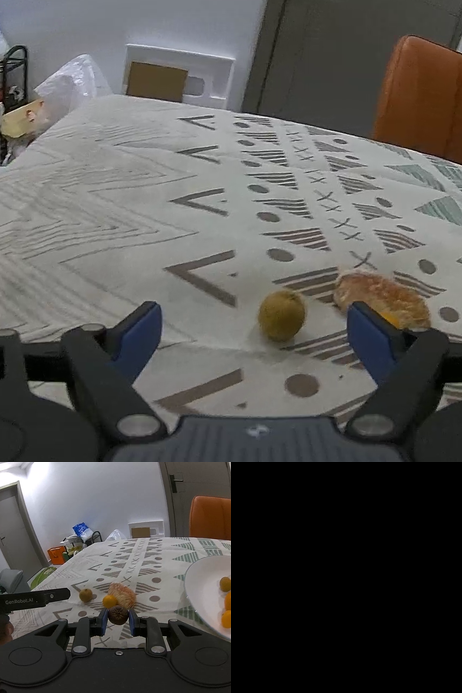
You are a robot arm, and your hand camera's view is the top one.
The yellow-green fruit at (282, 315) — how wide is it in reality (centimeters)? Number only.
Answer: 2.6
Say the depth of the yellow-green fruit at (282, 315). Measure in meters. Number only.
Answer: 0.208
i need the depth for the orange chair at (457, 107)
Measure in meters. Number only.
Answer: 0.787
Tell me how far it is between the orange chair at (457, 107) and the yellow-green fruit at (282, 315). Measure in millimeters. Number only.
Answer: 777
